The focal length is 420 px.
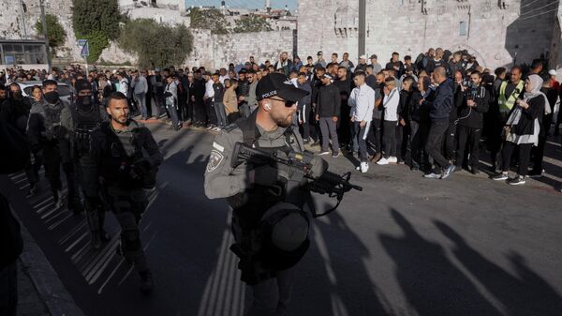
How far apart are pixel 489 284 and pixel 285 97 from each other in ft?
9.47

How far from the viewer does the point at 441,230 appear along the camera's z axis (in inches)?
212

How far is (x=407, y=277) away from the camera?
4.24 m

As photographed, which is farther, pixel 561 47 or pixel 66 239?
pixel 561 47

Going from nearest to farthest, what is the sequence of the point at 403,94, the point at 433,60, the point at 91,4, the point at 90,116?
the point at 90,116 → the point at 403,94 → the point at 433,60 → the point at 91,4

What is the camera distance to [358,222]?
5.72 metres

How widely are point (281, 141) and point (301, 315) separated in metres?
1.66

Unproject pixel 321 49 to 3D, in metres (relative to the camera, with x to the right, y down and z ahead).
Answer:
(3.39, -9.05, 34.75)

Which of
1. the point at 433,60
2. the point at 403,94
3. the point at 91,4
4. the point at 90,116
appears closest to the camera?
the point at 90,116

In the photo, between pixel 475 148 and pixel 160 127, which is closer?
pixel 475 148

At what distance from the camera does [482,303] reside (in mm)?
3760

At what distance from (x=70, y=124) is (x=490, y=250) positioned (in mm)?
5643

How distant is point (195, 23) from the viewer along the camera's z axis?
4925cm

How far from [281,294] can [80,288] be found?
2.41 m

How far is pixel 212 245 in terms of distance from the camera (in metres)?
5.15

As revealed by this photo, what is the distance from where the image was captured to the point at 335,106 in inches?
373

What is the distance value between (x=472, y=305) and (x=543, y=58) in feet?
88.9

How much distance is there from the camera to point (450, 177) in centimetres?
777

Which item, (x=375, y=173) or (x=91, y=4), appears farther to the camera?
(x=91, y=4)

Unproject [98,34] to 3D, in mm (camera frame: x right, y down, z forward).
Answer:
(-21634, -14682, 49562)

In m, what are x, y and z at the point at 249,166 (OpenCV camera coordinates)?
(-0.21, 0.06, 2.78)

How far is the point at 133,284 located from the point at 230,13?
64671 mm

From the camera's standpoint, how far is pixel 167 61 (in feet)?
136
